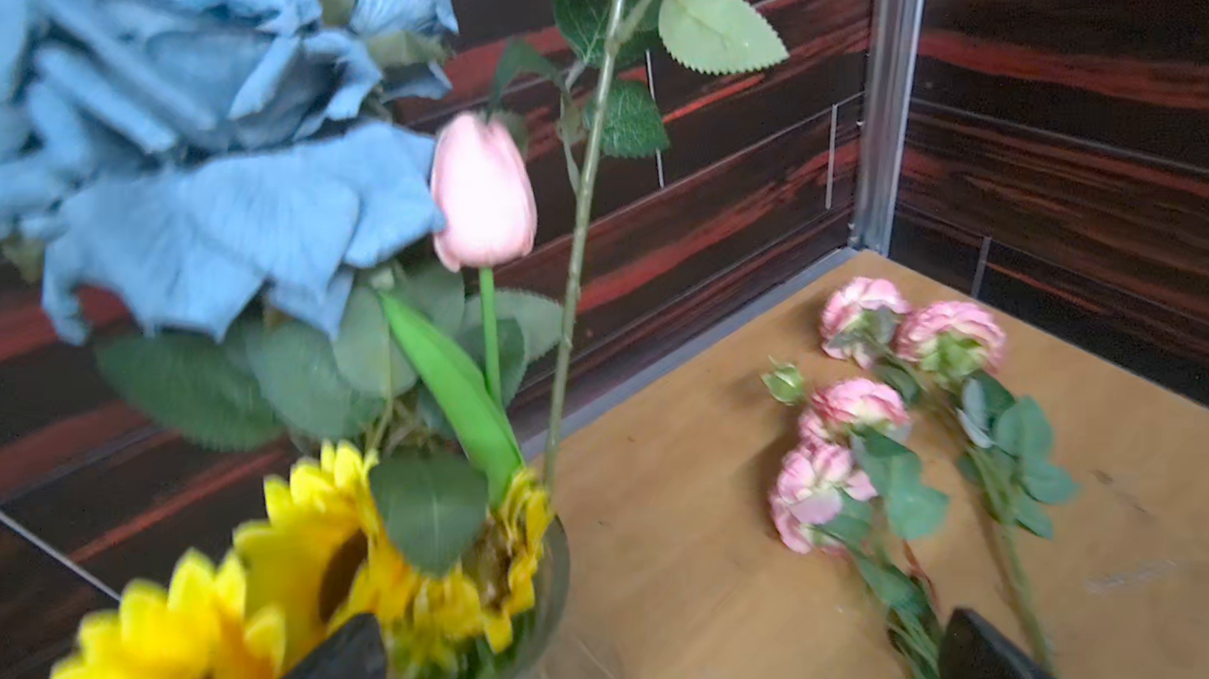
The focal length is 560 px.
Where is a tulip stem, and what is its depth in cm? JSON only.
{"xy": [484, 276], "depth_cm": 18.6}
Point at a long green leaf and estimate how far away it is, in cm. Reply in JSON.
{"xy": [445, 366], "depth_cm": 18.3}
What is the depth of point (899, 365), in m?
0.466
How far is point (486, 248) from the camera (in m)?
0.172
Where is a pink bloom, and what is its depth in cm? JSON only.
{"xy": [478, 168], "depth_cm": 16.5}
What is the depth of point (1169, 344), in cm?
46.9
